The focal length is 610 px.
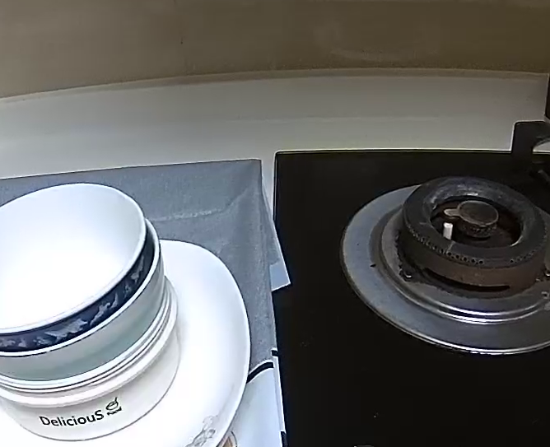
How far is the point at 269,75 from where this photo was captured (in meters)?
0.67

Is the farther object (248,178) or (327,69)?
(327,69)

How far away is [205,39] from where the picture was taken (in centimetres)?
65.4

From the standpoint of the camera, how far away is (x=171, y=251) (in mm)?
421

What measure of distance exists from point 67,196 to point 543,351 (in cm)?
32.7

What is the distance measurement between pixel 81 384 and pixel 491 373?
0.835 ft

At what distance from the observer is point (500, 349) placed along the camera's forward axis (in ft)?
1.27

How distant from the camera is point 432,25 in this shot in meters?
0.65

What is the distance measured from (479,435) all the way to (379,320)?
11.1cm

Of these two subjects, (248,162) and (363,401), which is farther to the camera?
(248,162)

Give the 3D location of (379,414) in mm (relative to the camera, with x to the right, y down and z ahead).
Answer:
(65, 111, 350)

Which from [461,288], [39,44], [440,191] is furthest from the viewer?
[39,44]

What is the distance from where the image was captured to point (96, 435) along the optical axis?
31.7 cm

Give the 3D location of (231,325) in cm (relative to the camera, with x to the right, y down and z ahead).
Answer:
(-2.5, 5.9, 35.5)

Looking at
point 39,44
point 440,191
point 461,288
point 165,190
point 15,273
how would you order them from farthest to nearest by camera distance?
point 39,44
point 165,190
point 440,191
point 461,288
point 15,273

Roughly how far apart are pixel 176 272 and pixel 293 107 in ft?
1.08

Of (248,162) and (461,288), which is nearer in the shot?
(461,288)

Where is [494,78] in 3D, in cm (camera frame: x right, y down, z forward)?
(25.5, -16.9, 66.3)

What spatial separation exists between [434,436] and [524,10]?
506 millimetres

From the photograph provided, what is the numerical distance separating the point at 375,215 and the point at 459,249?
114 millimetres

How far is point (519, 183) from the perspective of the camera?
559 mm

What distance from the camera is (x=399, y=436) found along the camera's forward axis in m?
0.34

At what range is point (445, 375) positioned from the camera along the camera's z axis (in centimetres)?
37.4
